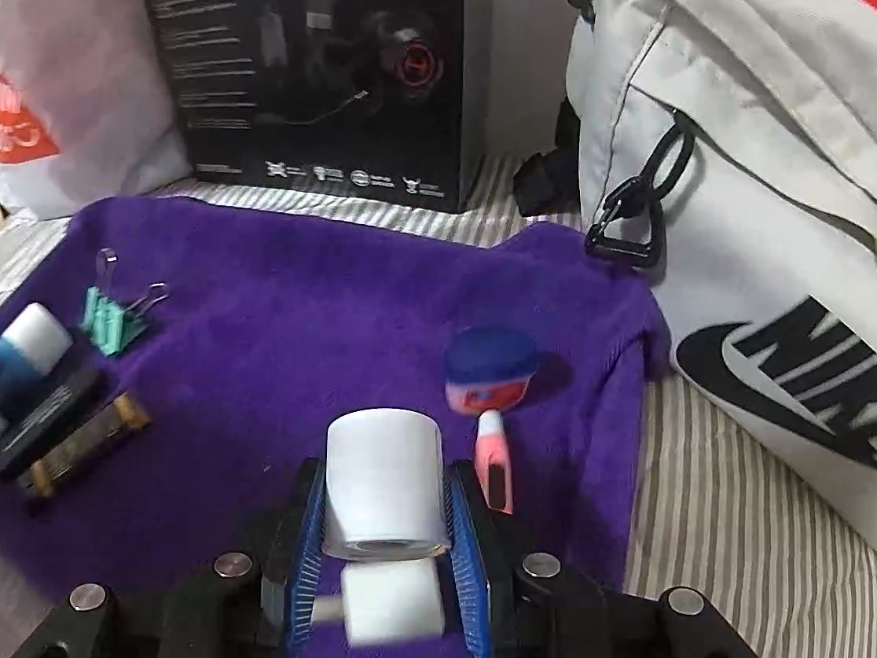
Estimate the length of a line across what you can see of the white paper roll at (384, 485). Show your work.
Actual span ≈ 2.6 cm
Opposite edges: (326, 485), (442, 485)
Apparent span = 442 − 326 = 116 px
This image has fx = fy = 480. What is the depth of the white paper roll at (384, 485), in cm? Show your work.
Distance = focal length × actual span ÷ apparent span = 480 × 2.6 ÷ 116 = 10.8 cm
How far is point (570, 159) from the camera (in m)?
0.28
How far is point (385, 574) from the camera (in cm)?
13.6
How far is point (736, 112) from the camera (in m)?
0.13
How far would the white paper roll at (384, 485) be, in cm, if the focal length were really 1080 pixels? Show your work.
Distance = focal length × actual span ÷ apparent span = 1080 × 2.6 ÷ 116 = 24.2 cm
